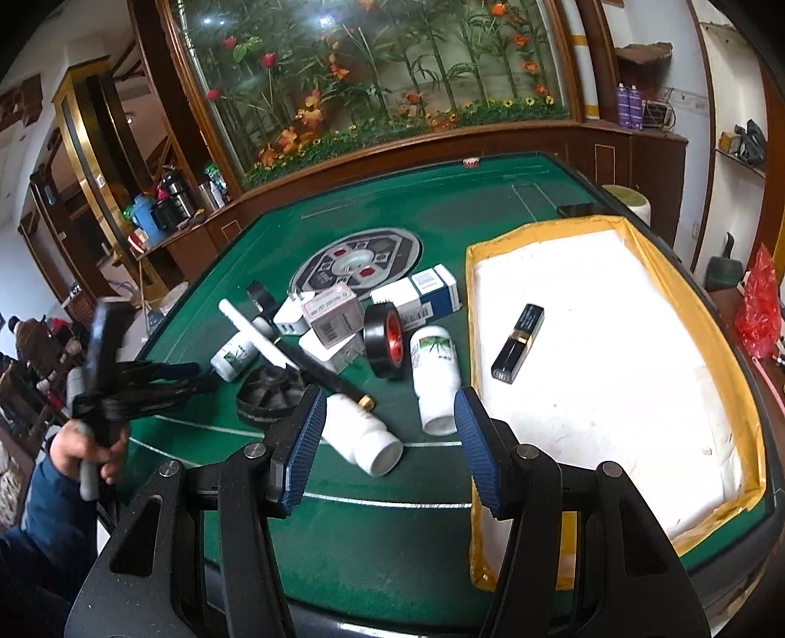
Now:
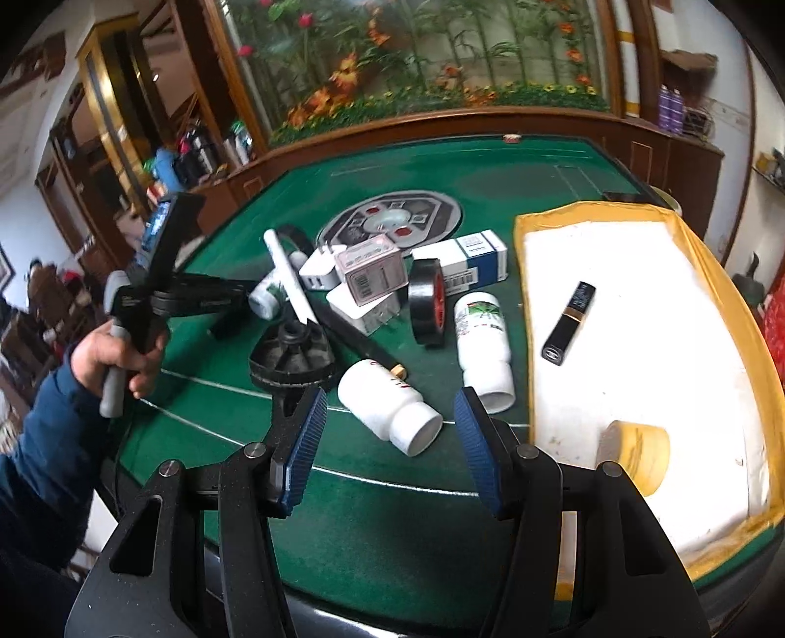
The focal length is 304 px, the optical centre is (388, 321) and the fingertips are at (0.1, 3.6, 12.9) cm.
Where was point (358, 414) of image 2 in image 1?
[331, 444]
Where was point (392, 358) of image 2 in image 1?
[360, 392]
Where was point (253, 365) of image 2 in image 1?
[240, 404]
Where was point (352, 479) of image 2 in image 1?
[331, 500]
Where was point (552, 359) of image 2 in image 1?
[502, 380]
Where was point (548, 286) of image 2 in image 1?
[498, 312]
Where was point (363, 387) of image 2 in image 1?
[335, 419]
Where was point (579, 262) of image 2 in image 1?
[529, 283]
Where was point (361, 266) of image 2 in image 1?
[324, 314]
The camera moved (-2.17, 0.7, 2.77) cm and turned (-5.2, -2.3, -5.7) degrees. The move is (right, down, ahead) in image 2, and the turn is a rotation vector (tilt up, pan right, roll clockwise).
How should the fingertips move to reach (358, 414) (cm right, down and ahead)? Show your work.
Match in image 1: (331, 444)
Lens distortion: too large to triangulate
Depth ≈ 17.6 cm
Right of the camera ≈ -1.8 cm
Down from the camera ≈ 5.6 cm
Offset = (right, down, depth) - fingertips = (-1.8, 5.6, 17.6) - (0.1, 3.6, 12.9) = (-1.9, 2.0, 4.7) cm
If I closed now, would that point be between the fingertips? no
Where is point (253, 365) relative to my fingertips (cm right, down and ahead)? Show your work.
Match in image 1: (240, 404)
Lens distortion: too large to triangulate
Depth ≈ 20.6 cm
Right of the camera ≈ -9.9 cm
Down from the camera ≈ 3.3 cm
Offset = (right, down, depth) - fingertips = (-9.9, 3.3, 20.6) - (0.1, 3.6, 12.9) = (-10.0, -0.3, 7.7) cm
If I closed now, would that point be between the fingertips? no
